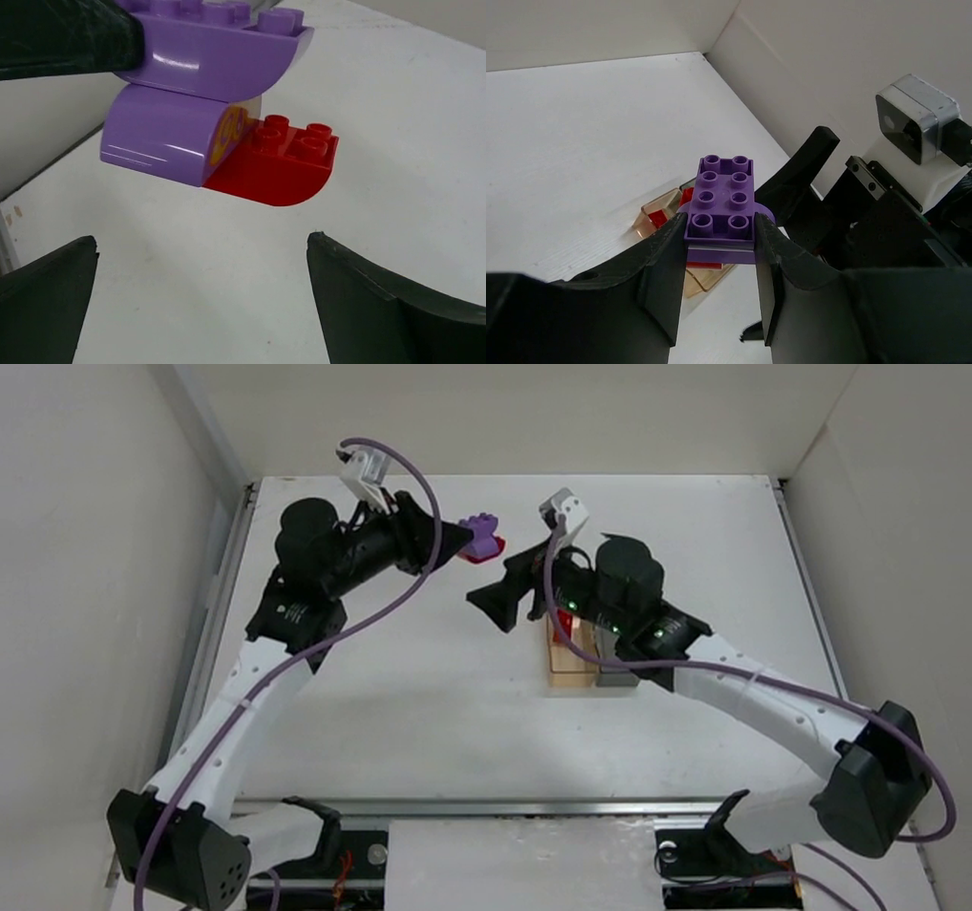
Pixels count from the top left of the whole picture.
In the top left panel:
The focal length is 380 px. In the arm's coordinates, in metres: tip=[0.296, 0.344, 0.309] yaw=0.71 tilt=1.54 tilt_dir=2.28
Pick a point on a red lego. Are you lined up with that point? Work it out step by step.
Red lego: at (288, 159)
Going straight down, the gripper lands at: (201, 242)
Error right in the image ≈ 0.039 m
Error up in the image ≈ 0.005 m
Image right, in the arm's axes = (cos(yaw), sin(yaw)) = (cos(0.71), sin(0.71)) = (0.758, 0.652)
Image up, in the arm's axes = (-sin(yaw), cos(yaw)) = (-0.652, 0.758)
Move = error right × image right + error up × image up = 0.039 × (0.758, 0.652) + 0.005 × (-0.652, 0.758) = (0.026, 0.029) m
Goal = tip + move = (0.296, 0.344) + (0.026, 0.029) = (0.322, 0.373) m
Distance to move = √(0.026² + 0.029²) = 0.039 m
Lined up (within 0.02 m)? 0.039 ≥ 0.02, so no
